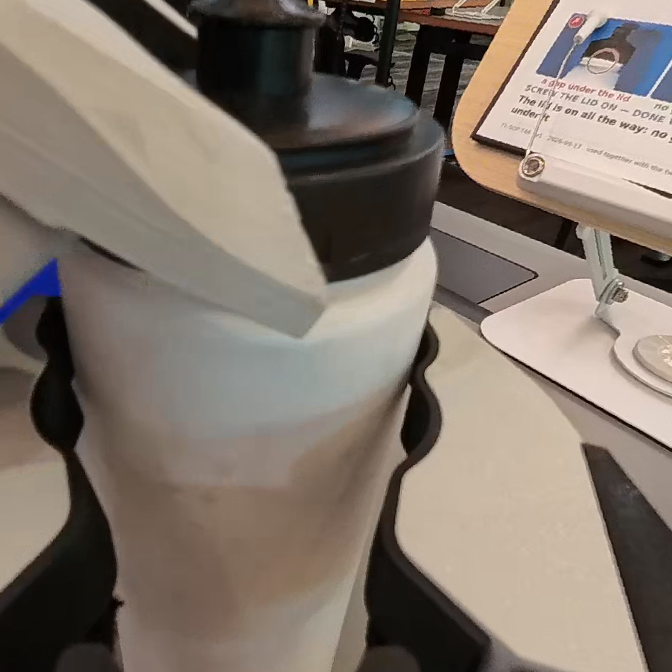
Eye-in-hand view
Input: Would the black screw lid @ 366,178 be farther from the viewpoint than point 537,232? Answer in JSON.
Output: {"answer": false}
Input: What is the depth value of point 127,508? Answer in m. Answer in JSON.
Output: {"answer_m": 0.112}
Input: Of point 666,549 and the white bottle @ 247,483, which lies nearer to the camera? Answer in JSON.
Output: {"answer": "point 666,549"}
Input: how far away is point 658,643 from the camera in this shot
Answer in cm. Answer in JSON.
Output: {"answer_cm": 6.7}
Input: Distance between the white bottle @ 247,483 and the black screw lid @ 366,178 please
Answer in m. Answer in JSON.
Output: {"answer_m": 0.056}
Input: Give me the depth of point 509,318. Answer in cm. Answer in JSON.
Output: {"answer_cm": 46.5}
